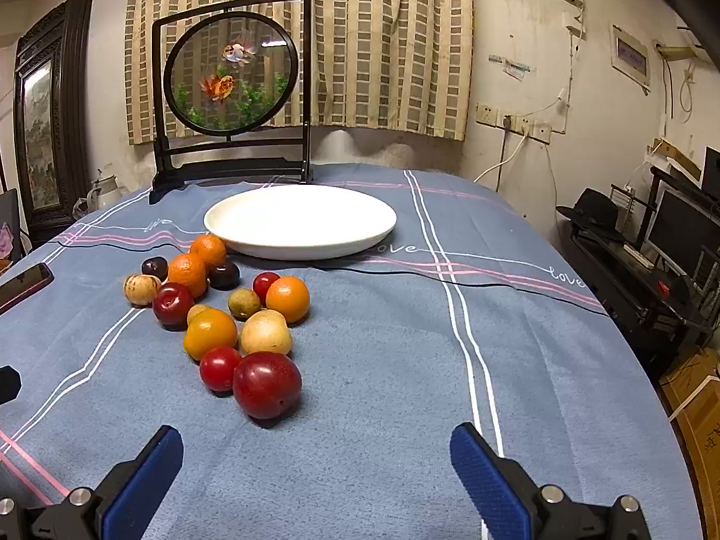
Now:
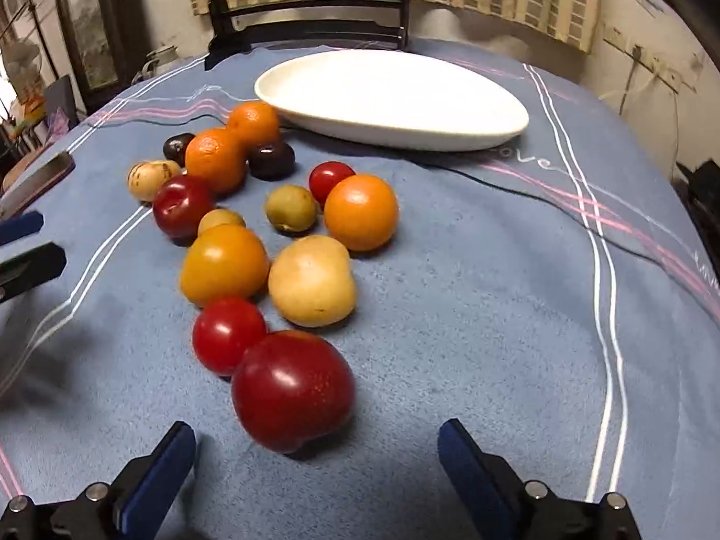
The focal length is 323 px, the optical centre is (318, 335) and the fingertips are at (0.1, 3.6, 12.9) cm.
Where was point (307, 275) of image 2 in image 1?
[265, 328]
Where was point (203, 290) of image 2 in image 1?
[201, 346]
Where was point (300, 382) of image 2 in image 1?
[275, 371]
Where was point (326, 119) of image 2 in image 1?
[256, 245]
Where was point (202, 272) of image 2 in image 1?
[199, 335]
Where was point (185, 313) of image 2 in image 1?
[186, 365]
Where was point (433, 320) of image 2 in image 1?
[339, 351]
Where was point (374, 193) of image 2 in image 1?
[294, 286]
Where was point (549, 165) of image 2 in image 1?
[414, 249]
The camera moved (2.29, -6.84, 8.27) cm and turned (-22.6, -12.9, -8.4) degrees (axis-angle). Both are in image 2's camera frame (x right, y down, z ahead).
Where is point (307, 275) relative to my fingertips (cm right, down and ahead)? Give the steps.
Match in image 1: (265, 328)
Lens distortion: small
Without the rotation = (265, 328) rotated by (22.6, 12.9, 8.4) degrees = (349, 190)
Shift in y = 190 - 275 = -85 px
Pixels from centre = 190 - 335 = -145 px
Depth = (focal length * move down - pixels from centre * move ahead) / shift = (323 * (-6.84) - (-145) * 8.27) / (-85) = (-2209.32 - (-1199.15)) / (-85) = -1010.17 / (-85) = 11.9 cm
Right of the camera = (x - centre x) * depth / focal length = (307 - 318) * 11.9 / 323 = -0.4 cm
Down from the camera = (y - centre y) * depth / focal length = (275 - 335) * 11.9 / 323 = -2.2 cm
Offset = (right, down, depth) - fingertips = (-0.4, -2.2, 11.9) - (0.1, 3.6, 12.9) = (-0.5, -5.8, -1.0) cm
Between the fingers? no
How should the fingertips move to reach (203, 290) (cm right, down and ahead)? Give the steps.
Match in image 1: (201, 346)
Lens distortion: small
Without the rotation = (201, 346) rotated by (22.6, 12.9, 8.4) degrees = (283, 203)
Shift in y = 203 - 290 = -87 px
Pixels from centre = 203 - 335 = -132 px
Depth = (focal length * move down - pixels from centre * move ahead) / shift = (323 * (-6.84) - (-132) * 8.27) / (-87) = (-2209.32 - (-1091.64)) / (-87) = -1117.68 / (-87) = 12.8 cm
Right of the camera ≈ -4.8 cm
Down from the camera ≈ -1.9 cm
Offset = (right, down, depth) - fingertips = (-4.8, -1.9, 12.8) - (0.1, 3.6, 12.9) = (-4.9, -5.5, -0.1) cm
Between the fingers? no
